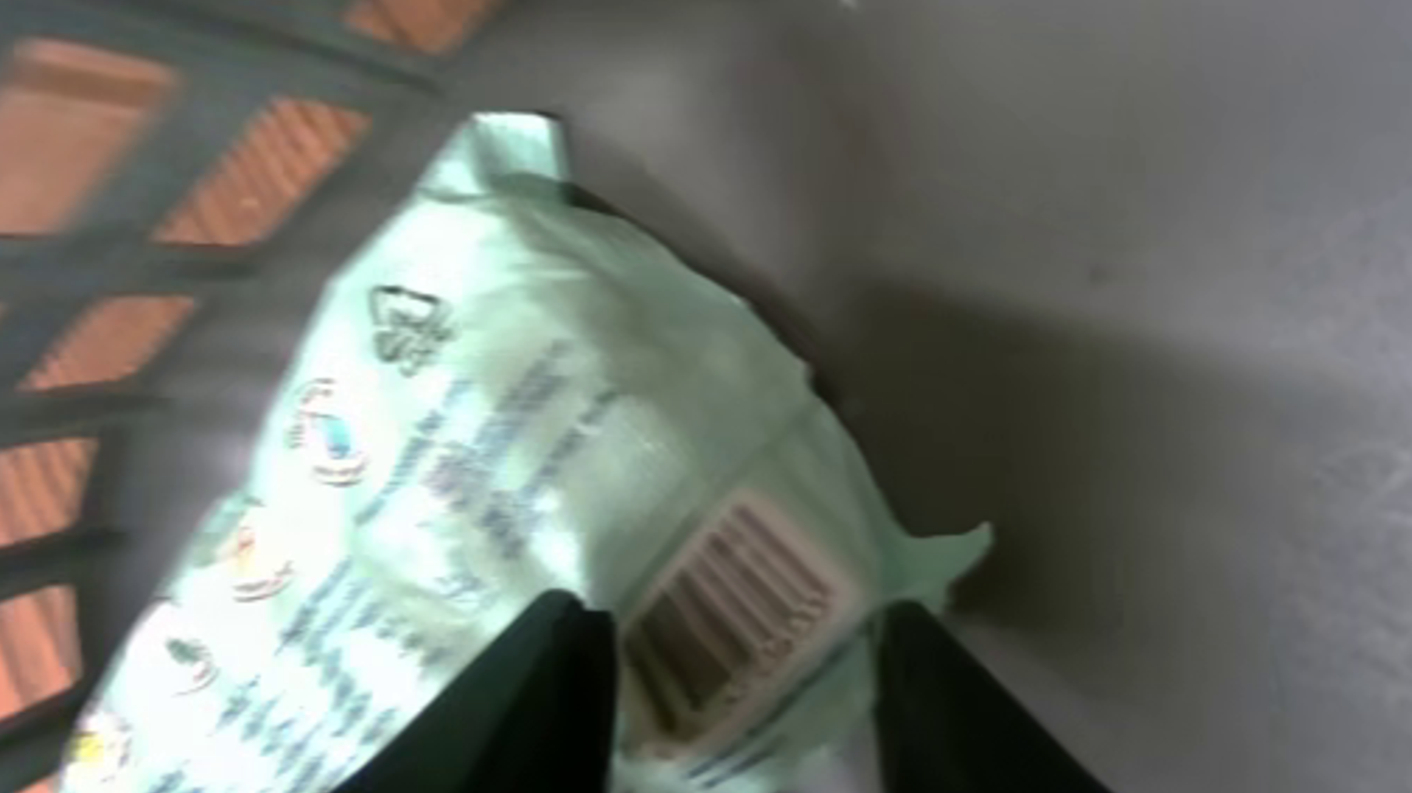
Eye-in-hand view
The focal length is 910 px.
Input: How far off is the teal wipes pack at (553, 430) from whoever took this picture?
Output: 4 inches
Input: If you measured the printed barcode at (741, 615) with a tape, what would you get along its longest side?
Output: 1 inch
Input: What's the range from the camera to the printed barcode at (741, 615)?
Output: 3 inches
